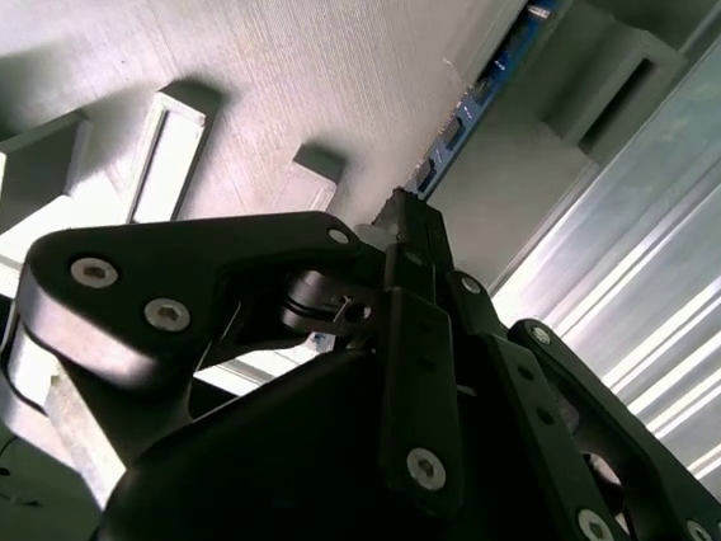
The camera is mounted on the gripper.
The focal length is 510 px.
Camera distance of point (151, 244), in metres? Roughly is fine. Answer in a sentence. In this image, the depth of point (151, 244) is roughly 0.09 m.
Which lies at a shorter distance from the camera: point (489, 200) or point (583, 469)? Answer in a sentence. For point (489, 200) versus point (583, 469), closer to the camera is point (583, 469).
how far is it point (395, 374) to point (583, 469)
I need it in metres. Roughly is fine. Answer in a sentence. The distance of point (395, 374) from point (583, 469) is about 0.03 m.
Point (8, 180) — depth, in metres? Roughly is fine. Answer in a sentence. Looking through the camera, point (8, 180) is about 0.15 m away.
Report the depth value at point (249, 61). I need it in metres. Roughly is fine. Answer in a sentence. Point (249, 61) is at a depth of 0.16 m.
Estimate the camera's range to point (395, 374). I need it in metres. Roughly is fine. Answer in a sentence. Seen from the camera, point (395, 374) lies at a depth of 0.08 m.
Find the distance between point (625, 348) and point (151, 244). I need it in metres. Roughly is fine. Answer in a sentence. The actual distance between point (625, 348) and point (151, 244) is close to 0.21 m.
At what distance from the camera does point (625, 348) appear, in metres? Roughly is fine. Answer in a sentence. The camera is separated from point (625, 348) by 0.22 m.
